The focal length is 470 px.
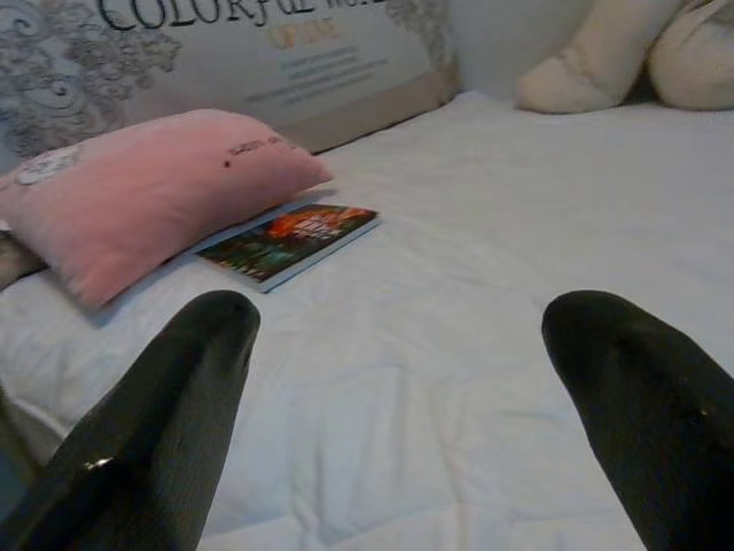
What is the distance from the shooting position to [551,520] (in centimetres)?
24.2

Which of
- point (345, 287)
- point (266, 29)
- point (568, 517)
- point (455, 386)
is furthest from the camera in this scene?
point (266, 29)

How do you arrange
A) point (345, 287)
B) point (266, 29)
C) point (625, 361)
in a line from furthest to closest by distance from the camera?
point (266, 29) → point (345, 287) → point (625, 361)

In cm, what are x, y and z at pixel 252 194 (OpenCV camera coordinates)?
(-14.7, -10.2, 60.5)

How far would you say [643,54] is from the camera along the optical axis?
934 mm

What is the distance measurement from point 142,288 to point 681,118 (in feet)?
3.02

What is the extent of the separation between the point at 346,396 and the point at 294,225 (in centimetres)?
31.1

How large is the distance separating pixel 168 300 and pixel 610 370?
1.568ft

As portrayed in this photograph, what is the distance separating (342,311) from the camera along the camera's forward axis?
428 mm

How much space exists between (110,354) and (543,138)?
74.9cm

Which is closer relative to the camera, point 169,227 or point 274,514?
point 274,514

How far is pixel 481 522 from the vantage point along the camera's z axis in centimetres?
24.7

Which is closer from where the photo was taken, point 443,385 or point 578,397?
point 578,397

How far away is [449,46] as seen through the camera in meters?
1.27

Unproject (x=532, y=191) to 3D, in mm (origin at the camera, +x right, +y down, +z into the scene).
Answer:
(227, -112, 636)

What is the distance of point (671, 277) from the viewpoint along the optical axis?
0.42 m

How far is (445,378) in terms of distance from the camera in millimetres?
338

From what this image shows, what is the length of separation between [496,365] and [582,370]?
0.863ft

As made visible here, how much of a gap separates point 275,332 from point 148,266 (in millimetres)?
198

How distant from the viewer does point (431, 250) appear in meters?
0.51

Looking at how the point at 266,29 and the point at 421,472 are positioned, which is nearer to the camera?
the point at 421,472

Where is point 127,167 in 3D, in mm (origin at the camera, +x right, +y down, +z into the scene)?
(-278, -124, 542)

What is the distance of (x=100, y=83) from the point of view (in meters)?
0.66
